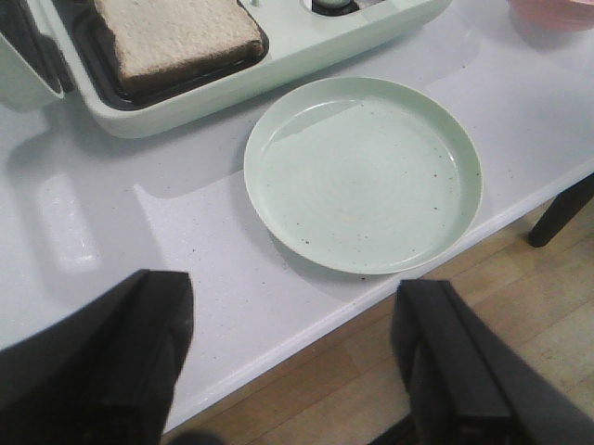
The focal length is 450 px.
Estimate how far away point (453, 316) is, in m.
0.094
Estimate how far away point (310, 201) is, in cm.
35.8
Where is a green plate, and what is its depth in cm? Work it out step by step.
Pixel: (364, 178)
Edges: (245, 176), (481, 176)
Size in the image = 481 - 245 = 236 px
Actual size ~ 18.3 cm
Distance from the camera = focal length * actual size / size in the image = 450 * 18.3 / 236 = 34.9 cm
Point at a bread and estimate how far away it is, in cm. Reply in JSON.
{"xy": [168, 41], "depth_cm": 33.2}
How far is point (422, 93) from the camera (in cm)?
39.1
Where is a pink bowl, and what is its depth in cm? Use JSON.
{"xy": [553, 14], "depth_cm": 42.1}
